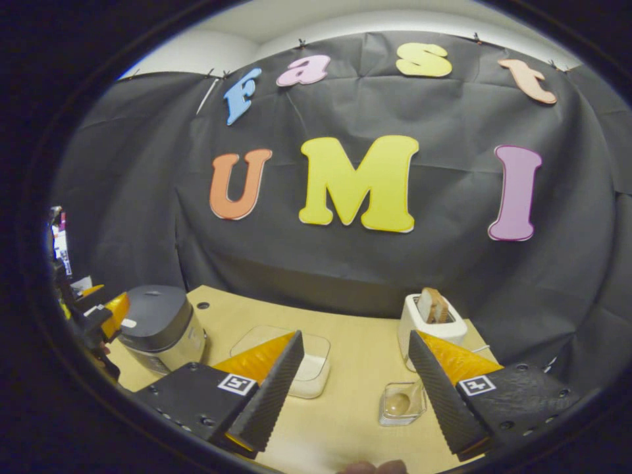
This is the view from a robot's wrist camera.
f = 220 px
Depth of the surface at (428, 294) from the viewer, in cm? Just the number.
46.4
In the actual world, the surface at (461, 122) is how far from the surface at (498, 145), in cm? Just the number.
13.1
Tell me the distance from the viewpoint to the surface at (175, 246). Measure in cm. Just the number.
106.8
